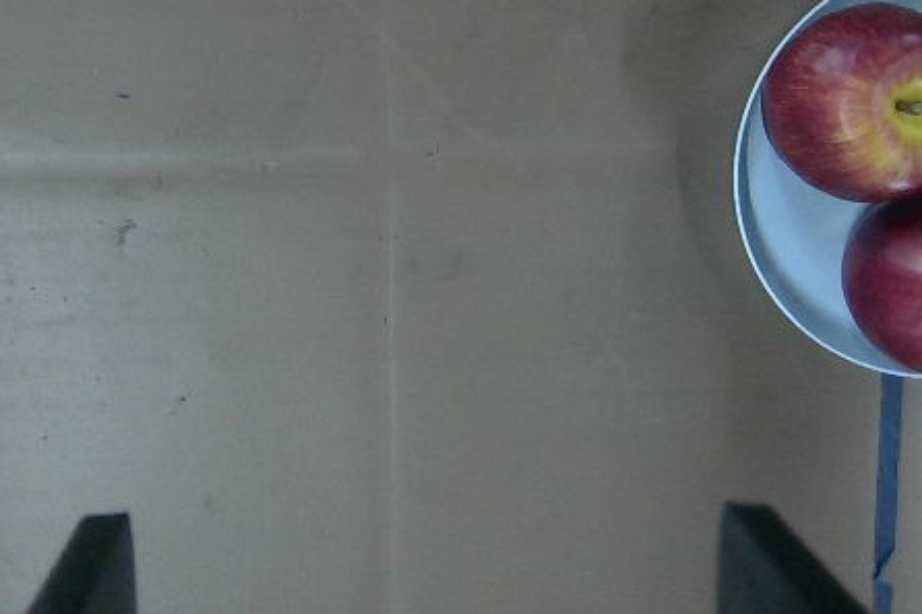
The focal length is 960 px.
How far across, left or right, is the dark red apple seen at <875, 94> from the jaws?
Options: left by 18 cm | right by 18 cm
right by 18 cm
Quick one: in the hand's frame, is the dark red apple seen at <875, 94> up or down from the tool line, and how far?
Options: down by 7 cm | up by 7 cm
up by 7 cm
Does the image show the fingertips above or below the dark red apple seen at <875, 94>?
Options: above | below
below
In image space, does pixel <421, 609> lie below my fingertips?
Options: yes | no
yes
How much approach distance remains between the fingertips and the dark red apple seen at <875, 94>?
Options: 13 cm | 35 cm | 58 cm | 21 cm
21 cm
